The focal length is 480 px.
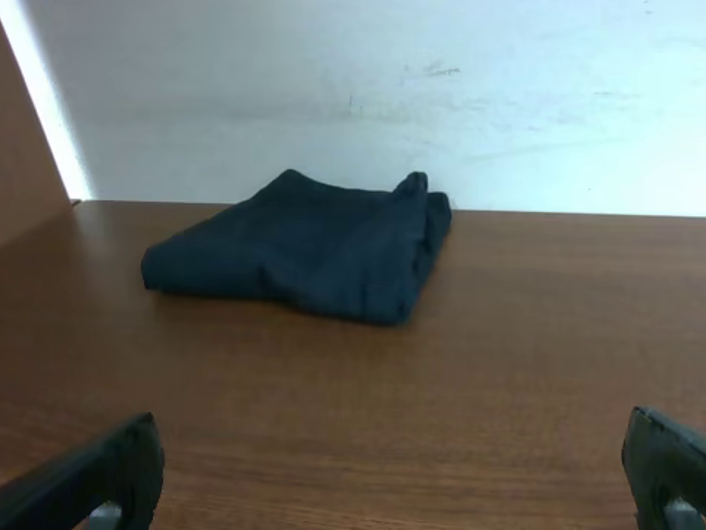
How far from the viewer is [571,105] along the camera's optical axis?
533 millimetres

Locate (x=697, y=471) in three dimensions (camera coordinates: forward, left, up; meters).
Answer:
(0.068, -0.053, -0.032)

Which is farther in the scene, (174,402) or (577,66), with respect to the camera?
(577,66)

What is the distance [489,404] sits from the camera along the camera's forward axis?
0.325 meters

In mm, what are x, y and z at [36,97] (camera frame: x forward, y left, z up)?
(683, 425, 225)

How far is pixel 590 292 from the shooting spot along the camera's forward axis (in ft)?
1.419

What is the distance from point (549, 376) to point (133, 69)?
0.623 meters

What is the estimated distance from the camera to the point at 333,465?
0.293 m

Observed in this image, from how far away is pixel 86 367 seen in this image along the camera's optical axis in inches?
15.78

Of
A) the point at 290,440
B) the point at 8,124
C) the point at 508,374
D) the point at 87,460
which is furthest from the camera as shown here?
the point at 8,124

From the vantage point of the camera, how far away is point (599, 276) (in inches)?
17.98

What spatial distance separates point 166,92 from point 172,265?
30.6 cm

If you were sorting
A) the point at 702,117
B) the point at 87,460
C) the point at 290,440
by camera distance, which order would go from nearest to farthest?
1. the point at 87,460
2. the point at 290,440
3. the point at 702,117

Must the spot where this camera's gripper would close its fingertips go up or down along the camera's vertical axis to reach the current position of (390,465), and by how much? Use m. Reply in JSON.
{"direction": "down", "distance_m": 0.088}

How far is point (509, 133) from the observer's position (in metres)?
0.565

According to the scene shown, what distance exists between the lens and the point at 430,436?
30.6 centimetres

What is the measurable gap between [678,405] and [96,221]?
696mm

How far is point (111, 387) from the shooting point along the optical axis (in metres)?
0.376

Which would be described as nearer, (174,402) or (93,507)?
(93,507)

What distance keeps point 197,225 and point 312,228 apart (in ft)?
0.370

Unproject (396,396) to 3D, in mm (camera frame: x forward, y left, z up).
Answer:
(339, -32, -94)

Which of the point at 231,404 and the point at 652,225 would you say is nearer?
the point at 231,404

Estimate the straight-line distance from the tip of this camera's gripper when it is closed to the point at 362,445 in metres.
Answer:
0.226

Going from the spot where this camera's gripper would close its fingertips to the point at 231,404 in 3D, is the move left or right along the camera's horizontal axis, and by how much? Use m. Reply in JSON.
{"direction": "left", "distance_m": 0.094}

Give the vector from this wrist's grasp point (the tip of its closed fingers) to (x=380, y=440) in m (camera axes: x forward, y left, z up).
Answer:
(0.211, -0.010, -0.079)

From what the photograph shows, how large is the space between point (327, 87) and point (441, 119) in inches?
5.77

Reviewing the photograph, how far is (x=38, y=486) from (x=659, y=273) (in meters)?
0.522
